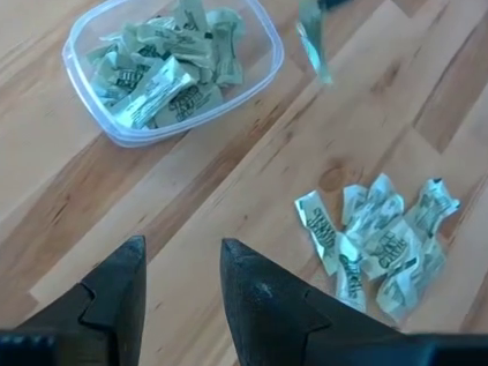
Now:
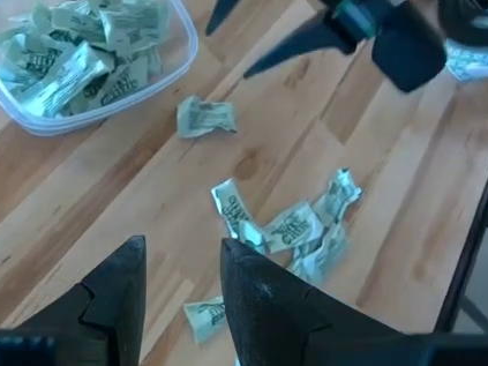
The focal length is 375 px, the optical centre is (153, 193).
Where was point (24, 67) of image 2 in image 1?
[115, 83]
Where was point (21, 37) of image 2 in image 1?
[112, 55]
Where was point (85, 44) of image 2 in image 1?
[173, 58]
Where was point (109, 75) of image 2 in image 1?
[193, 88]
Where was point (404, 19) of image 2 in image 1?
moved
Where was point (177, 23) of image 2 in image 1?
[259, 33]
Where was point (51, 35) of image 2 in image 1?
[140, 52]
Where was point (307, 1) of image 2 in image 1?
[394, 2]
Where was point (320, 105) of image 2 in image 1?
[412, 112]
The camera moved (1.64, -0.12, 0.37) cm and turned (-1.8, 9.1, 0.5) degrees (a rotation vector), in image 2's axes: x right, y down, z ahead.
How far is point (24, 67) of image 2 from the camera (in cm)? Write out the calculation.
Same point in image 1: (115, 83)
Lens distortion: small
With the camera's turn undone = (115, 83) rotated by (1.8, -9.1, -0.5) degrees = (52, 67)
Shift in x = 52 - 24 = 28 px
Pixels from centre = 52 - 153 = -101 px
Depth = (focal length * move right - pixels from centre * move ahead) / shift = (375 * 1.64 - (-101) * 0.37) / 28 = (615 - (-37.37)) / 28 = 652.37 / 28 = 23.3 cm
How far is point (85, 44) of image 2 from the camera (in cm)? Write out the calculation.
Same point in image 1: (173, 58)
Lens distortion: small
With the camera's turn undone = (173, 58) rotated by (1.8, -9.1, -0.5) degrees = (112, 44)
Shift in x = 112 - 85 = 27 px
Pixels from centre = 112 - 153 = -41 px
Depth = (focal length * move right - pixels from centre * move ahead) / shift = (375 * 1.64 - (-41) * 0.37) / 27 = (615 - (-15.17)) / 27 = 630.17 / 27 = 23.3 cm
